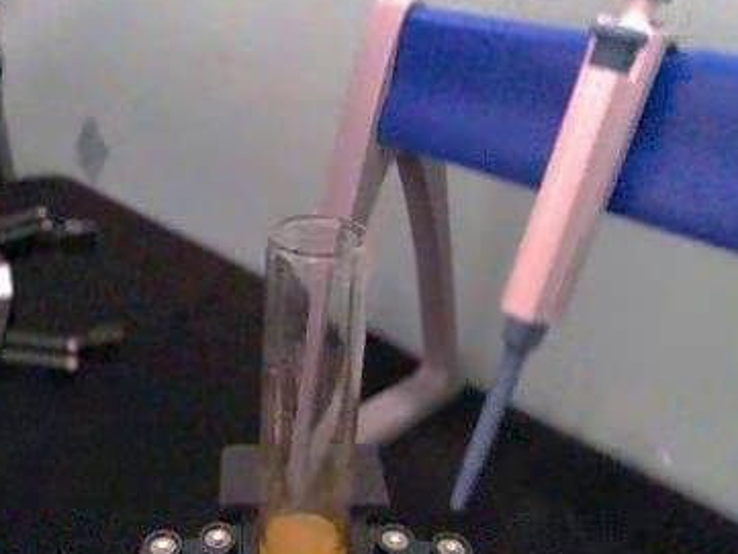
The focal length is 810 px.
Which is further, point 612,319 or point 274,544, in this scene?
point 612,319

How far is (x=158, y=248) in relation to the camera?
0.741 metres

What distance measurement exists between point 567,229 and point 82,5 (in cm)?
63.4

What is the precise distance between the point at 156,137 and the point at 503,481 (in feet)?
1.512

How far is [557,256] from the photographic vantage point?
1.055 ft

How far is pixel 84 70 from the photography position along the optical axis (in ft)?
2.639

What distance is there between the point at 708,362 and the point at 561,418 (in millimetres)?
107

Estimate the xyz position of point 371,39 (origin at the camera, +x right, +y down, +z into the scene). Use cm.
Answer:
(0.1, -11.8, 39.6)

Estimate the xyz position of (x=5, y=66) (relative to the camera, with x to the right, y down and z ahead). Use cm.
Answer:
(-43.9, -25.5, 91.2)

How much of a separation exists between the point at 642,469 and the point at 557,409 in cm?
6.0

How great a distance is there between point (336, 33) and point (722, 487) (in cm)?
37.4

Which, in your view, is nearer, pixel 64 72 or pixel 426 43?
pixel 426 43

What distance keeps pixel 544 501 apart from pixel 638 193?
227 mm

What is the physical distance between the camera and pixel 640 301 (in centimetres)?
48.4

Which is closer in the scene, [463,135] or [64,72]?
[463,135]

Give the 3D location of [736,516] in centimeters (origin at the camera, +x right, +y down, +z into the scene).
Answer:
(20.3, 13.2, 48.8)

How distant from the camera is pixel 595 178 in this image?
1.027ft

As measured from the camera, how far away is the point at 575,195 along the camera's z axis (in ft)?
1.029

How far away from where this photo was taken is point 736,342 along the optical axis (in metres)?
0.457

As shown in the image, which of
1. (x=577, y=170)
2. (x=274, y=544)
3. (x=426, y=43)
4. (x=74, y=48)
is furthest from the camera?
(x=74, y=48)

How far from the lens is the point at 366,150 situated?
0.404m

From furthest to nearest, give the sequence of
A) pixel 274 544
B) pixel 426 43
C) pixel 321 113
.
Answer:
1. pixel 321 113
2. pixel 426 43
3. pixel 274 544

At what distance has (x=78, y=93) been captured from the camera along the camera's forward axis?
82.5 cm
